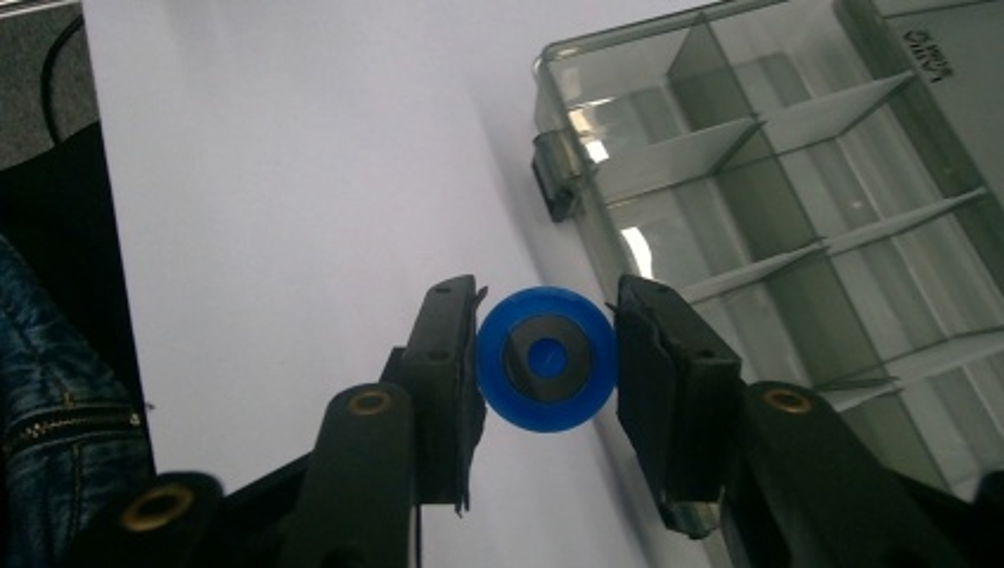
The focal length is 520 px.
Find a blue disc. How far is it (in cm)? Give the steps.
Position in the image: (545, 337)
Edge pixels: (542, 287), (551, 431)
Apparent span = √((551 - 542)² + (431 - 287)²) = 144 px
Physical span ≈ 2.6 cm
Depth = focal length · physical span / apparent span = 520 · 2.6 / 144 = 9.4 cm
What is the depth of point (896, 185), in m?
0.219
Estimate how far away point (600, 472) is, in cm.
18.5
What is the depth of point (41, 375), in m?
0.218
